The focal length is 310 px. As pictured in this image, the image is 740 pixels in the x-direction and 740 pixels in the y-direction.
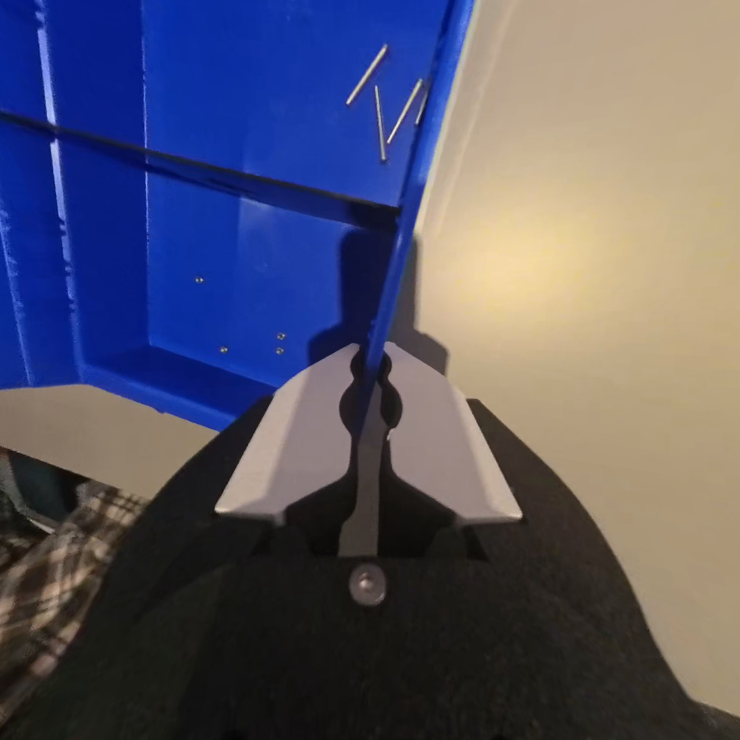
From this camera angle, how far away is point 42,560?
36.2 centimetres

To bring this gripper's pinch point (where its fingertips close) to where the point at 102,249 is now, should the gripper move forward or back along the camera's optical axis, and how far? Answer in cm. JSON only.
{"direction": "forward", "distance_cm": 5.4}

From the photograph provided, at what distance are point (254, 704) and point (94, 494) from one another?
1.832 ft

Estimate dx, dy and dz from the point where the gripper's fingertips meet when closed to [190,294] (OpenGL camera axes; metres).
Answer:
(-0.130, 0.046, -0.082)

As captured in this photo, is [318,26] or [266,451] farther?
[318,26]

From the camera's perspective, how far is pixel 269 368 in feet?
0.752

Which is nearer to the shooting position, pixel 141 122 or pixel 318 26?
pixel 318 26

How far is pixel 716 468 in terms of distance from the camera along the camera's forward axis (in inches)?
7.42

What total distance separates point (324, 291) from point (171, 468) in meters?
0.237

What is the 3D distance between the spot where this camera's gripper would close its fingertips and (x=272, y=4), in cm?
19.3

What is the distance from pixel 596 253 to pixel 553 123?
0.070 meters

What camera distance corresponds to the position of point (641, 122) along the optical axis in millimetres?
149

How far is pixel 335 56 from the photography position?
164mm

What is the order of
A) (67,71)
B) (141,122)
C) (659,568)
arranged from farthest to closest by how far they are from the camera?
(659,568), (141,122), (67,71)

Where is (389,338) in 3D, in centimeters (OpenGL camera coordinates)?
(1.3, 2.1, -21.1)

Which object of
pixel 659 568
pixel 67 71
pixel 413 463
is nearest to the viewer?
pixel 413 463

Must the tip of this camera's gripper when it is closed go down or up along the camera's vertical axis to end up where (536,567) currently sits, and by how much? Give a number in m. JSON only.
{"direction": "down", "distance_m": 0.045}

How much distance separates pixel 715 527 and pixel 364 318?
262 mm

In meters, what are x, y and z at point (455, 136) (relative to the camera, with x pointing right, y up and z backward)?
(0.046, 0.126, -0.168)

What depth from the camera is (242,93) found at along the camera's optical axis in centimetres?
18.0

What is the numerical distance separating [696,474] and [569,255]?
0.520ft

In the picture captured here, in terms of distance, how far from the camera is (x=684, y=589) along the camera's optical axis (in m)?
0.218

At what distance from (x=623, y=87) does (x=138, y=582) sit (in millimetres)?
251

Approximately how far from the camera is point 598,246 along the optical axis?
0.168m

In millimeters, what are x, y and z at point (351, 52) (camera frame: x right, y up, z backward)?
(-10, 165, -162)

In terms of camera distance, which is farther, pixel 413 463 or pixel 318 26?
pixel 318 26

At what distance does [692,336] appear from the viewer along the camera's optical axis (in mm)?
171
